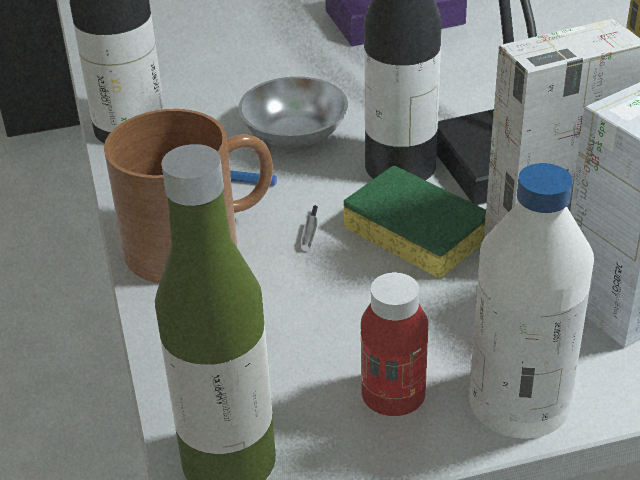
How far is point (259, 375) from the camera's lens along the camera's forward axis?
2.136 feet

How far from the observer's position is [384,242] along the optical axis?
869 millimetres

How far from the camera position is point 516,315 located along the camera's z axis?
661 millimetres

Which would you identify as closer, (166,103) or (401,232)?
(401,232)

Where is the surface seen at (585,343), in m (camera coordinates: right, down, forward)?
(0.185, 0.072, 0.789)

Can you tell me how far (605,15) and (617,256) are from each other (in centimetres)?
47.7

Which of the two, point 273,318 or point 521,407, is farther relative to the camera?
point 273,318

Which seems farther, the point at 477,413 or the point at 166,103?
the point at 166,103

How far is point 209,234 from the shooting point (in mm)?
587

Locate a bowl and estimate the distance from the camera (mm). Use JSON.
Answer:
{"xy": [293, 110], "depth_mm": 1022}

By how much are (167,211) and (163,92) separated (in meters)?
0.286

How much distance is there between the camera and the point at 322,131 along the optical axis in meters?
0.956

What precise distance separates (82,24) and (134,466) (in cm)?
84.7

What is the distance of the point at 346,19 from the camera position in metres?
1.113

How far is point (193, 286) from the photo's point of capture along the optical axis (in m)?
0.601

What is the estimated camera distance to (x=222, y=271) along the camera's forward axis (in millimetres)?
601

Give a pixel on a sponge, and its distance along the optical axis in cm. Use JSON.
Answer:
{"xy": [415, 220], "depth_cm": 85.8}

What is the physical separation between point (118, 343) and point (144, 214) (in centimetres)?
102.6

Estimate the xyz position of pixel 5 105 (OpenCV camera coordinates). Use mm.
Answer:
(-619, -265, 2225)
